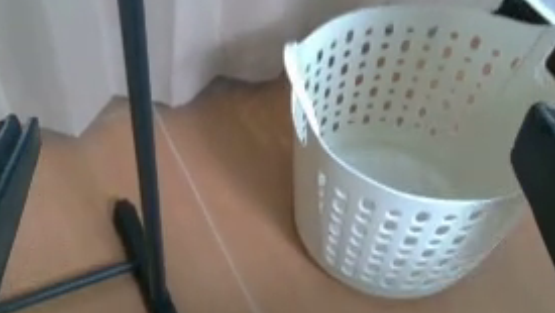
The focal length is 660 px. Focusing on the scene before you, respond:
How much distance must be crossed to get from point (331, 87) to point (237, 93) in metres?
0.294

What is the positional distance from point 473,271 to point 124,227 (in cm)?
58.8

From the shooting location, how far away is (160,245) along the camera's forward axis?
0.870 m

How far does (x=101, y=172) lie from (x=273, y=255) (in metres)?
0.348

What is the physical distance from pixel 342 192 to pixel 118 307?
0.417m

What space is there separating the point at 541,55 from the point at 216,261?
594mm

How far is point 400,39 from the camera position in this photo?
1.095 meters

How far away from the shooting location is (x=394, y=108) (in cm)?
120.1

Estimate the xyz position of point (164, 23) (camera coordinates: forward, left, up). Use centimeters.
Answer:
(110.1, 19.1, 22.4)

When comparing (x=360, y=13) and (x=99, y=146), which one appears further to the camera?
(x=99, y=146)

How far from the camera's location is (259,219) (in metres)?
1.162

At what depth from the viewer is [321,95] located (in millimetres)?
1092

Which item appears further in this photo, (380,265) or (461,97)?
(461,97)

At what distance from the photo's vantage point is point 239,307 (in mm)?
1053

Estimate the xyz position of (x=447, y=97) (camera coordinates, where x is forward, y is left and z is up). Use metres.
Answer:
(1.161, -0.285, 0.101)

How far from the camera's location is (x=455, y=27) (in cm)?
107.3

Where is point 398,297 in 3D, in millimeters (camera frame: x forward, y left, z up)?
(1089, -192, -227)

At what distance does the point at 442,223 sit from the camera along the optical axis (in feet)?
2.807

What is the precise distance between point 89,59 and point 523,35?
695mm

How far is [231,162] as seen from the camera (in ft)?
4.051
